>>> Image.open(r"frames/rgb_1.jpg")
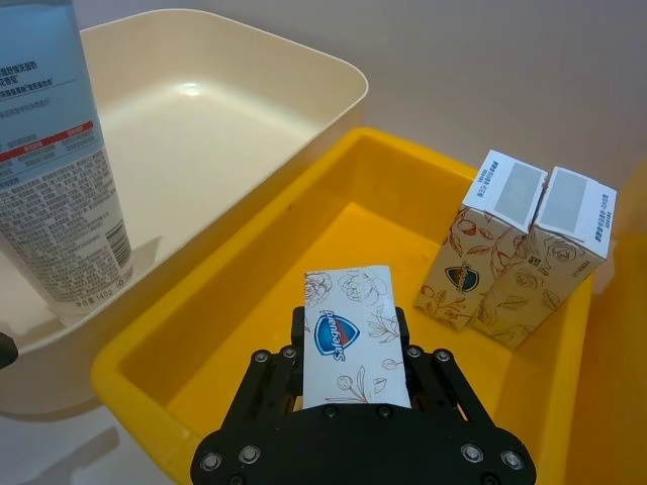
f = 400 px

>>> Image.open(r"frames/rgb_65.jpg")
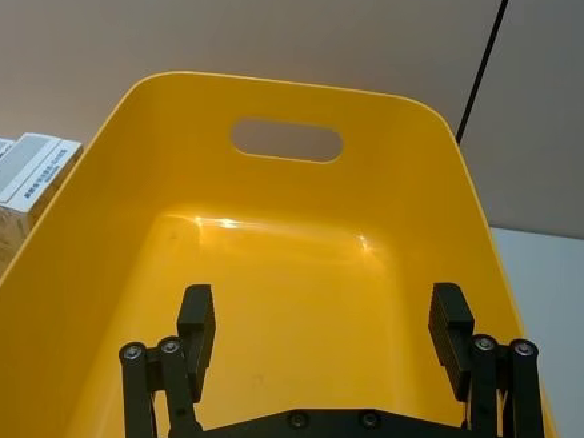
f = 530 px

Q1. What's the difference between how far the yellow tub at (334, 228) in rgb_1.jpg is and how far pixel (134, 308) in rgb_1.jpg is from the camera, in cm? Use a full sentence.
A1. Subtracting the depth of pixel (134, 308) in rgb_1.jpg from that of the yellow tub at (334, 228) in rgb_1.jpg gives 14 cm.

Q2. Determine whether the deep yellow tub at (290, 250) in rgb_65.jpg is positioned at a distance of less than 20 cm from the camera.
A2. No.

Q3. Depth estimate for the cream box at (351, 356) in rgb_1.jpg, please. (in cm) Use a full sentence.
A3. Seen from the camera, the cream box at (351, 356) in rgb_1.jpg lies at a depth of 14 cm.

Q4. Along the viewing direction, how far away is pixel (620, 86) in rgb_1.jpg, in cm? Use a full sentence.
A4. The estimated depth of pixel (620, 86) in rgb_1.jpg from the camera is 28 cm.

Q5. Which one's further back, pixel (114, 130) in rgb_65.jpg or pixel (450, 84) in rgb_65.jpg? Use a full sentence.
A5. Of pixel (114, 130) in rgb_65.jpg and pixel (450, 84) in rgb_65.jpg, the one farther from the camera is pixel (450, 84) in rgb_65.jpg.

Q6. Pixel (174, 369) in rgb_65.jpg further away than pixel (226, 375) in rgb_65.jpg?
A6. No.

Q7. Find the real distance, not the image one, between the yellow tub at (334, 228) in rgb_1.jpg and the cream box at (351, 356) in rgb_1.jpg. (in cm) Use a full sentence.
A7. The straight-line distance between the yellow tub at (334, 228) in rgb_1.jpg and the cream box at (351, 356) in rgb_1.jpg is 19 cm.

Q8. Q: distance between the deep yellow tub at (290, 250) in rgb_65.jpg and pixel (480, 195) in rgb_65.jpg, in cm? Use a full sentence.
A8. The 3D distance between the deep yellow tub at (290, 250) in rgb_65.jpg and pixel (480, 195) in rgb_65.jpg comes to 16 cm.

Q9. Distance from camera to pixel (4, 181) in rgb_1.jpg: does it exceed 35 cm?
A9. No.

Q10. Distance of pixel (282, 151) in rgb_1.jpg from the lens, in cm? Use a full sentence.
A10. Along the camera's viewing axis, pixel (282, 151) in rgb_1.jpg is 38 cm out.

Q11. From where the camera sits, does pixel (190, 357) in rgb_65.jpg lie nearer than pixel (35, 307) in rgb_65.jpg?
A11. Yes.

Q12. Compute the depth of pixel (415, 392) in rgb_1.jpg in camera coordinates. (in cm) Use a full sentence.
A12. Measured from the camera, pixel (415, 392) in rgb_1.jpg is 14 cm away.

